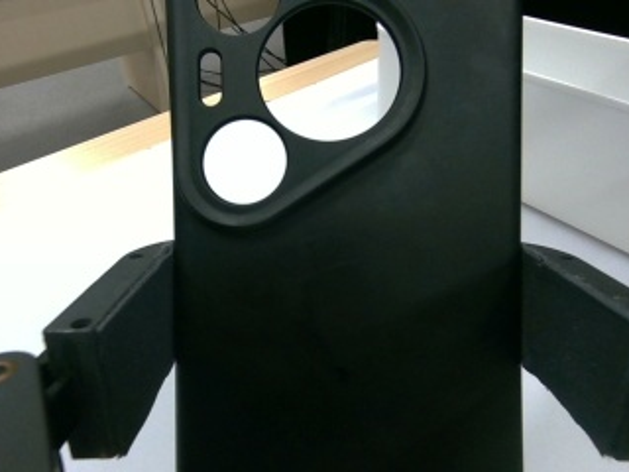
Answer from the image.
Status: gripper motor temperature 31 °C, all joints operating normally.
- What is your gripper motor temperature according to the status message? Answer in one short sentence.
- My gripper motor temperature is 31 °C.
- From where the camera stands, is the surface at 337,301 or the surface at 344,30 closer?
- the surface at 337,301
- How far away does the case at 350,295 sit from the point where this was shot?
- roughly 85 mm
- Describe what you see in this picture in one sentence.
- A black phone case with camera cutouts is held upright between two black gripper jaws above a white table, with a white box-like container to the right.
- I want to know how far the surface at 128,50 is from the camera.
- roughly 1511 mm
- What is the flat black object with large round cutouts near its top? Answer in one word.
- Case
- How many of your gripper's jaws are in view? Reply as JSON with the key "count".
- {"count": 2}
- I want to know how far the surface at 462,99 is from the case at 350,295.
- roughly 43 mm
